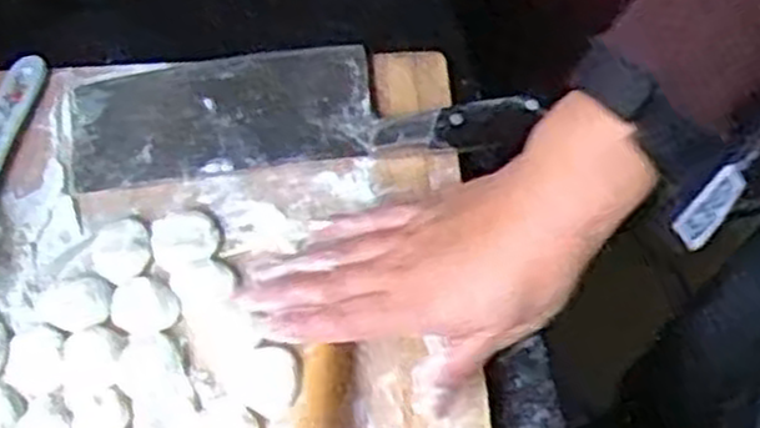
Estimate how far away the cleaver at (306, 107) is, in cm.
56.1
